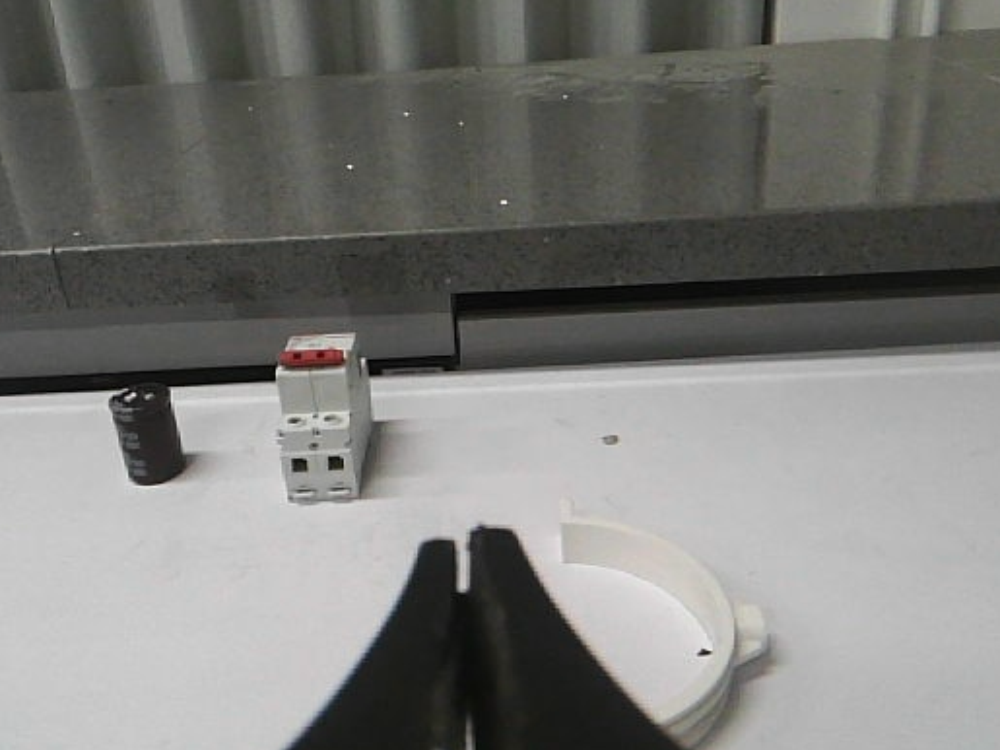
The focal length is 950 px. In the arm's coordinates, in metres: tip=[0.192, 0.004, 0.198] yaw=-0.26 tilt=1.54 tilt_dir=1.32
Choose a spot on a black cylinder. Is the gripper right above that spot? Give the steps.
Black cylinder: pixel (144, 418)
Spot straight below the gripper: below the image
Error right in the image ≈ -0.177 m
Error up in the image ≈ 0.342 m
Image right, in the arm's axes = (cos(yaw), sin(yaw)) = (cos(-0.26), sin(-0.26)) = (0.966, -0.257)
Image up, in the arm's axes = (-sin(yaw), cos(yaw)) = (0.257, 0.966)
Move = error right × image right + error up × image up = -0.177 × (0.966, -0.257) + 0.342 × (0.257, 0.966) = (-0.083, 0.376) m
New position = tip + move = (0.192, 0.004) + (-0.083, 0.376) = (0.109, 0.380) m
Length of the move = √((-0.083)² + 0.376²) = 0.385 m
Lined up (within 0.02 m)? 0.385 ≥ 0.02, so no
